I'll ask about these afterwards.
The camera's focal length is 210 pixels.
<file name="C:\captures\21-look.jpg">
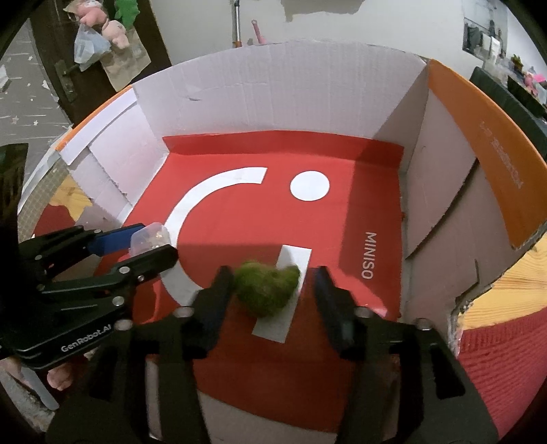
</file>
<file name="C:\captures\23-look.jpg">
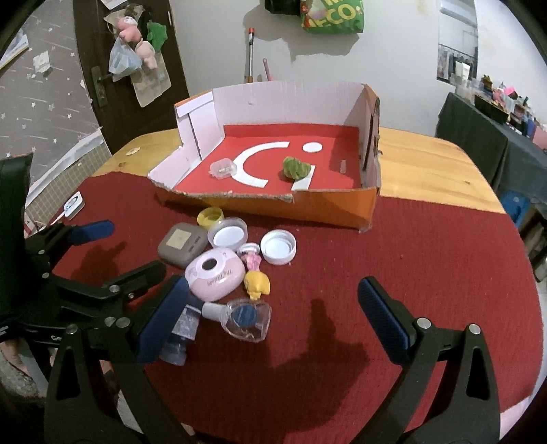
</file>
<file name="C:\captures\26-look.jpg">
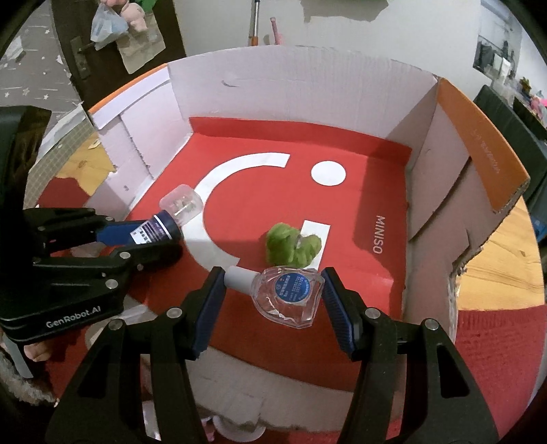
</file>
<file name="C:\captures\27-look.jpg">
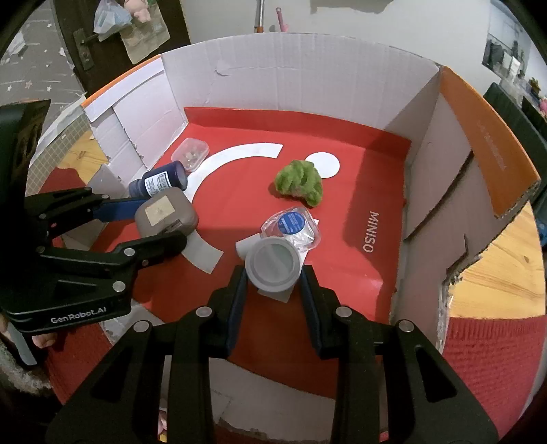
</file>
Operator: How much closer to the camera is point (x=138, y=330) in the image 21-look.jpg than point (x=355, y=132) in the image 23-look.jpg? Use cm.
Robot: 25.4 centimeters
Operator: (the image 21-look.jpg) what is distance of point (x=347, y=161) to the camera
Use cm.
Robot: 17.4 centimeters
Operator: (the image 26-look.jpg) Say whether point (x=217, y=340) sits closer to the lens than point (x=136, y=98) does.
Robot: yes
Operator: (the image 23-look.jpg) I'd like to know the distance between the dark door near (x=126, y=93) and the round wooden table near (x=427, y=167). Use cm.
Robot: 146.8 centimeters
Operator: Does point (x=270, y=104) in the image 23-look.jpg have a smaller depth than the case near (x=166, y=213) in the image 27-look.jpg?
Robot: no
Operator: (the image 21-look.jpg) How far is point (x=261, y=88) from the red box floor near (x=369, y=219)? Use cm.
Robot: 13.3 centimeters
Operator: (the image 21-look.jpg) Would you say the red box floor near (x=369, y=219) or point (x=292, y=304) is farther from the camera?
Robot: the red box floor near (x=369, y=219)
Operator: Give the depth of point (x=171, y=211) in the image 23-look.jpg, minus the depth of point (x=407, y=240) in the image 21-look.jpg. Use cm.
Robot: 13.7 centimeters
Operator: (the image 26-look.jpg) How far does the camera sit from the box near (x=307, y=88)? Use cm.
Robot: 16.5 centimeters
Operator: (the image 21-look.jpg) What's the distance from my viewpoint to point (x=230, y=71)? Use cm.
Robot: 14.1 centimeters
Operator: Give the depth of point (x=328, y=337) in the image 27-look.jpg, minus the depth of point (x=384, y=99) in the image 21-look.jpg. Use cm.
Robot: -5.1 centimeters
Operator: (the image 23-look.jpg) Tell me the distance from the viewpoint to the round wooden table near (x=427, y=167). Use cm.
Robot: 27.8 centimeters
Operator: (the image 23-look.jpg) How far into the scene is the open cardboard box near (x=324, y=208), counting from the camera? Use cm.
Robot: 18.5 centimeters
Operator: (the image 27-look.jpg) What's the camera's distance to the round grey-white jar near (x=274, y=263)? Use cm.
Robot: 12.0 centimeters
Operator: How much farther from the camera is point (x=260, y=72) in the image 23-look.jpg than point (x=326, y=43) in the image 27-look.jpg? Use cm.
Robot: 101.9 centimeters
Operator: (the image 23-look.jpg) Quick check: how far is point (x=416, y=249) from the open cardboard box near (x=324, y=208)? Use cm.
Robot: 10.7 centimeters
